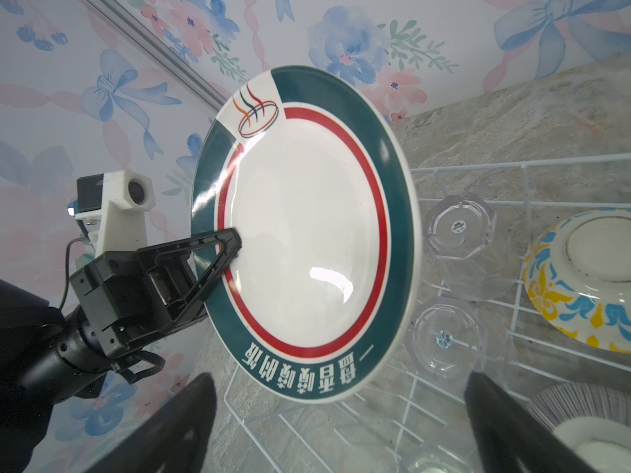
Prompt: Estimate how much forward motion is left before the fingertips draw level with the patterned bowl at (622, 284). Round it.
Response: 9 cm

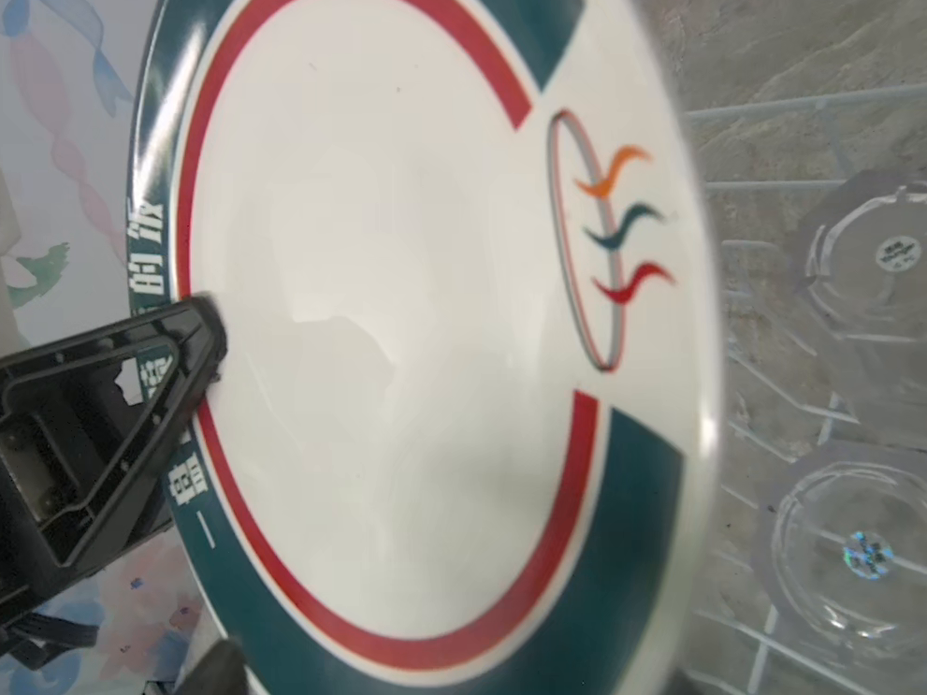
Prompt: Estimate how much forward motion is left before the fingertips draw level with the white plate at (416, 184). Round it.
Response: 6 cm

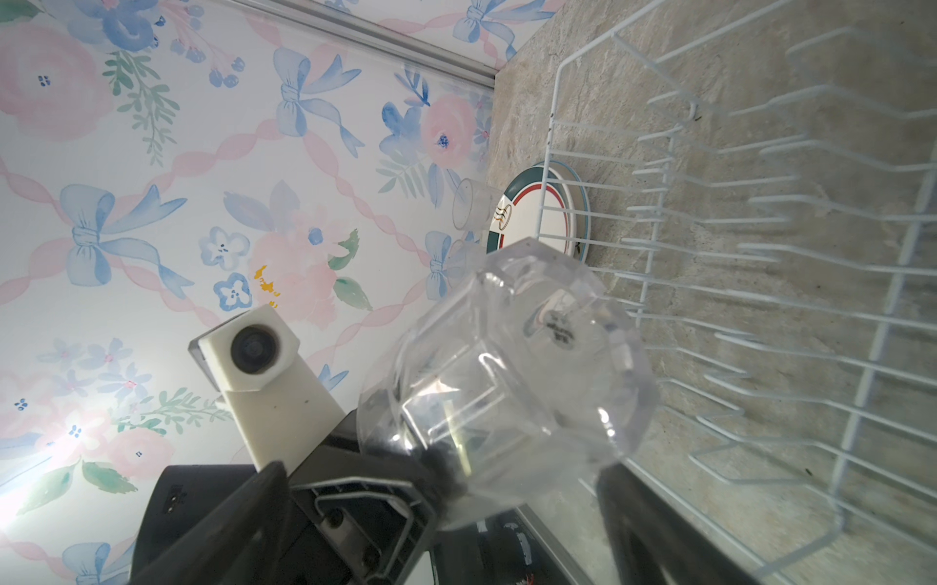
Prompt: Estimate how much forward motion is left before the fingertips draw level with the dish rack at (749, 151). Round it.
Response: 22 cm

